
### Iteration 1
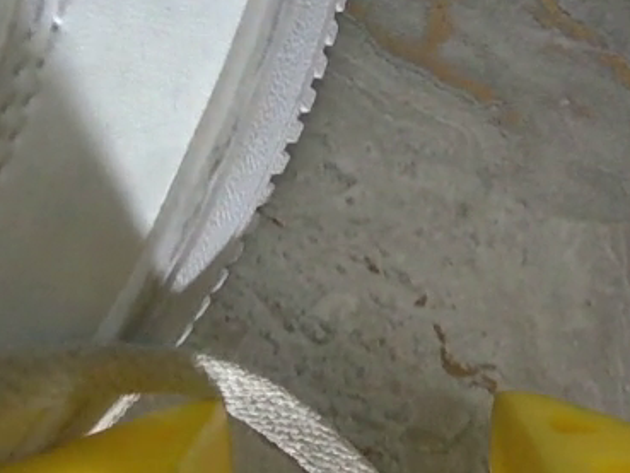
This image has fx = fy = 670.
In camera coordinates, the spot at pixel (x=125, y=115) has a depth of 8 cm.
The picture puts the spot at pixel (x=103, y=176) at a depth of 9 cm.
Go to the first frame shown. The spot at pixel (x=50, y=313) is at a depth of 9 cm.

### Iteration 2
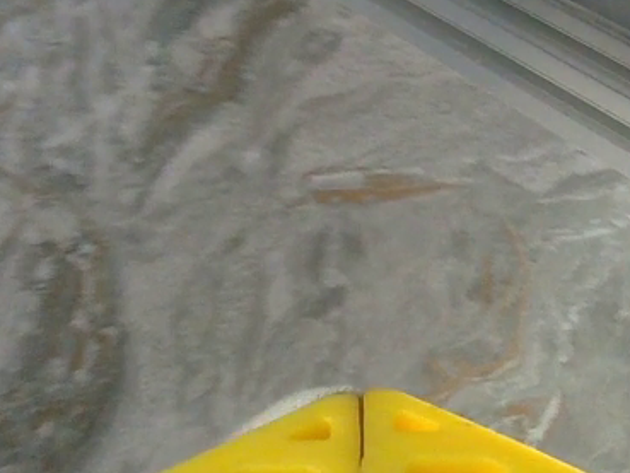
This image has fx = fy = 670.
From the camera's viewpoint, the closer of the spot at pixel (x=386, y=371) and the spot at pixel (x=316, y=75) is the spot at pixel (x=386, y=371).
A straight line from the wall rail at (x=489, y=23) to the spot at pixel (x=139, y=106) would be 14 cm long.
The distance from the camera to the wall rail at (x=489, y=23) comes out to 25 cm.
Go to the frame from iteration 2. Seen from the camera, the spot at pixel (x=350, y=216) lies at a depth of 23 cm.

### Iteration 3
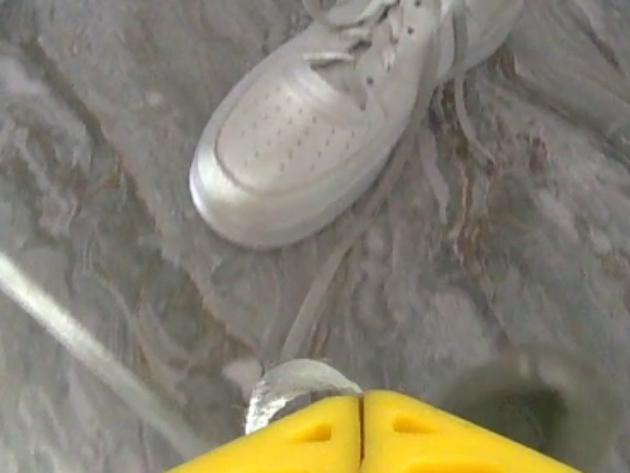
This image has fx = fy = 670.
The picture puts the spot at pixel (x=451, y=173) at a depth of 42 cm.
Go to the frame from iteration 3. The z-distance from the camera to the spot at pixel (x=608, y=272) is 40 cm.

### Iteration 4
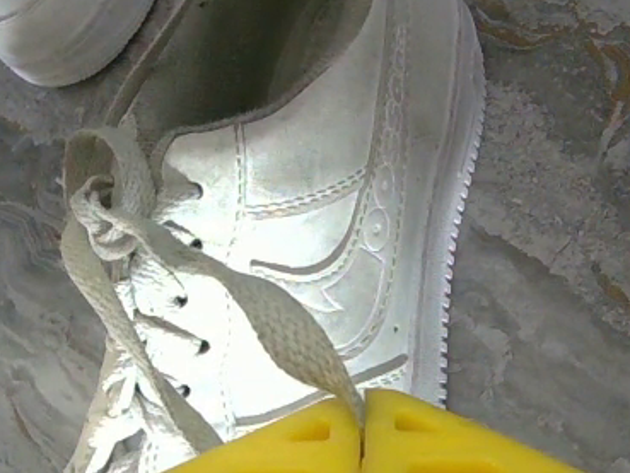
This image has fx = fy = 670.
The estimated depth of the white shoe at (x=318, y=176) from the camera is 16 cm.
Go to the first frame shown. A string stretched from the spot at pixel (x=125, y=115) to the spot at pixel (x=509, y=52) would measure 5 cm.
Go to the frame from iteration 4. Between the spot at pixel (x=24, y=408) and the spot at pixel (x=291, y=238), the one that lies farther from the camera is the spot at pixel (x=24, y=408).
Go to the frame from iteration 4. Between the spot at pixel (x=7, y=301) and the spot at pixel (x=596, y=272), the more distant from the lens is the spot at pixel (x=7, y=301).
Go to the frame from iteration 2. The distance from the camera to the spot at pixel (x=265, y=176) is 24 cm.
